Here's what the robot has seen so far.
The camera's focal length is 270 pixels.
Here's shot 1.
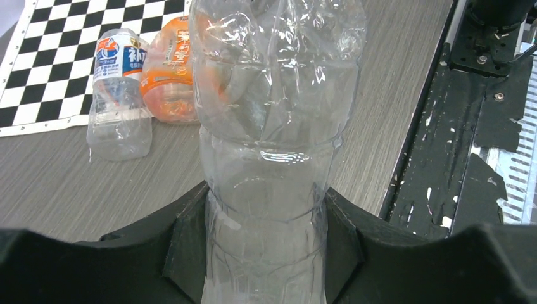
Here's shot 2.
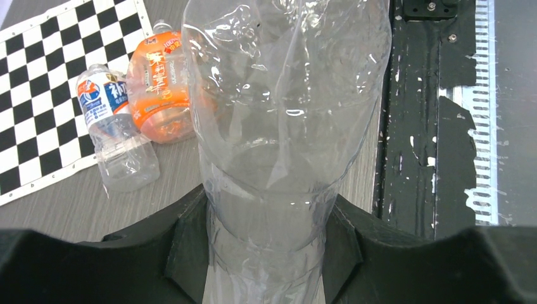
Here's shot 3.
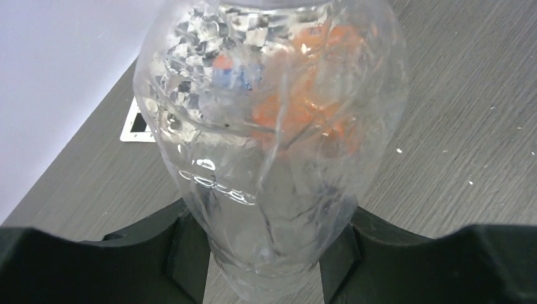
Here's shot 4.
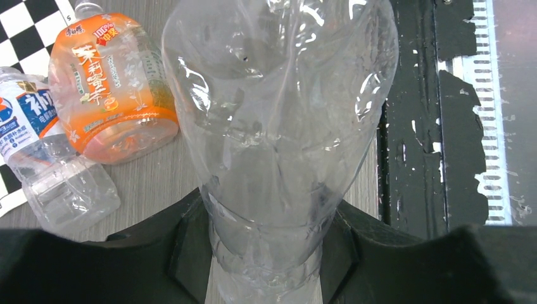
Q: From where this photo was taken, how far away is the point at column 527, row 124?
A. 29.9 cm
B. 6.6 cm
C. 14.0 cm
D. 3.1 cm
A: A
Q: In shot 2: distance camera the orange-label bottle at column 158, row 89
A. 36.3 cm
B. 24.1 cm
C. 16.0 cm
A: A
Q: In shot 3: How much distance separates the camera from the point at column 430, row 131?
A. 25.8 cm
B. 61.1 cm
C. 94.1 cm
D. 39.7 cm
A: A
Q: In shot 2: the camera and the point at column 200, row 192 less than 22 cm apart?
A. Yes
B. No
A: A
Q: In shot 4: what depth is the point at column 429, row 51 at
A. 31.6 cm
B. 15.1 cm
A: A
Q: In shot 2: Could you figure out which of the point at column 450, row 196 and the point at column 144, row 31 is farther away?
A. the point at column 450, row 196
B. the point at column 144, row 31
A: B
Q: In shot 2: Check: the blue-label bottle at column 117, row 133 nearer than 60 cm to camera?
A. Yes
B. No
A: A
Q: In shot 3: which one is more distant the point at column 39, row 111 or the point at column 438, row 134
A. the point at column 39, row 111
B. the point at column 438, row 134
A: A
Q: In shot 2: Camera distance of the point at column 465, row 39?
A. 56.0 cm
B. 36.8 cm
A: B
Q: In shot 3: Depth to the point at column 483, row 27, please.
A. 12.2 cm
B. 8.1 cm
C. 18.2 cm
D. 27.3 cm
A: D
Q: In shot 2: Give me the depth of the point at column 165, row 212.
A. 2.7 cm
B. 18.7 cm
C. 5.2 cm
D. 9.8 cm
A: D
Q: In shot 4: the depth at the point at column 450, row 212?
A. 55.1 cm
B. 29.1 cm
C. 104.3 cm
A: B
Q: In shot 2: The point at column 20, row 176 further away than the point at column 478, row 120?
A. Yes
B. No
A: A
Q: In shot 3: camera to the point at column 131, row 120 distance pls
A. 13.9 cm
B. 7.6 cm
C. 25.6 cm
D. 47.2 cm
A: D
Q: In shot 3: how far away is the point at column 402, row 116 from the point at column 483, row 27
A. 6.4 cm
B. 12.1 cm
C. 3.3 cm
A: B
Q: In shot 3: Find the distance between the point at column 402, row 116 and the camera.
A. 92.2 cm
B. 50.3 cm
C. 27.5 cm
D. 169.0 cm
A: C
